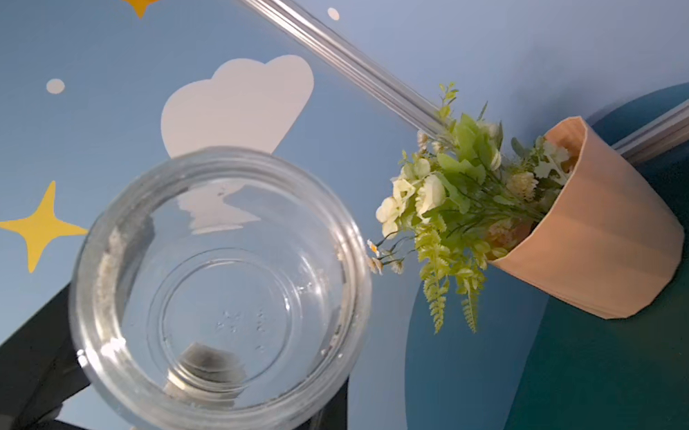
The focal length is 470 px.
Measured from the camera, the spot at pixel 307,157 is 75.1 centimetres away.
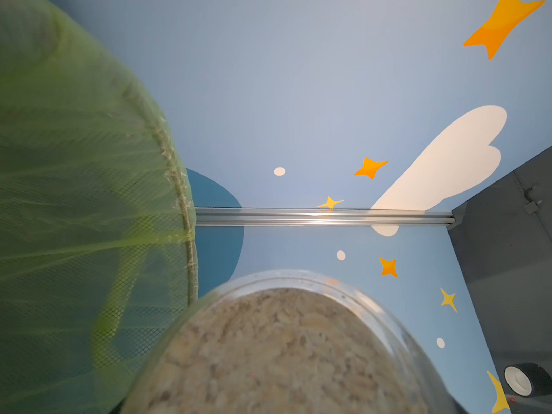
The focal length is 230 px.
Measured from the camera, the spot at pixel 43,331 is 19.5 centimetres away.
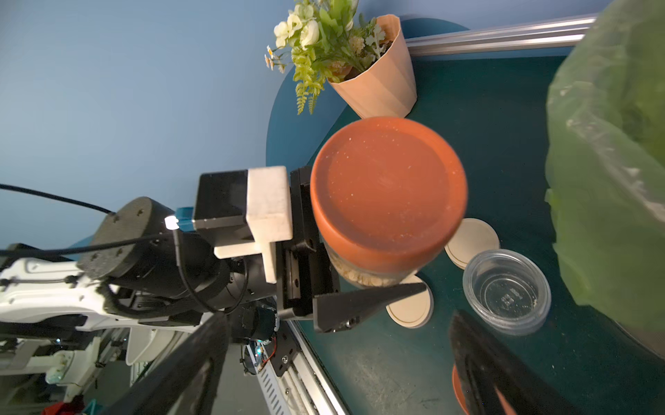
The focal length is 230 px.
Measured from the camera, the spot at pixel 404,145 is 10.8 centimetres away.
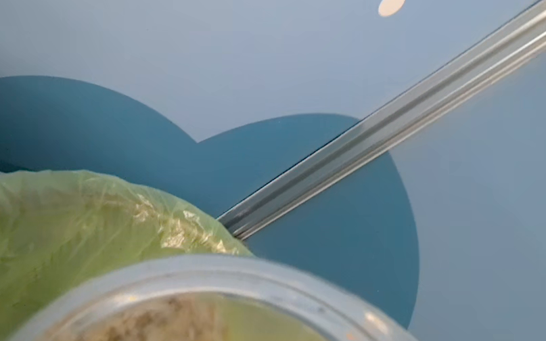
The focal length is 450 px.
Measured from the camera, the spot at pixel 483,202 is 48.6 centimetres away.
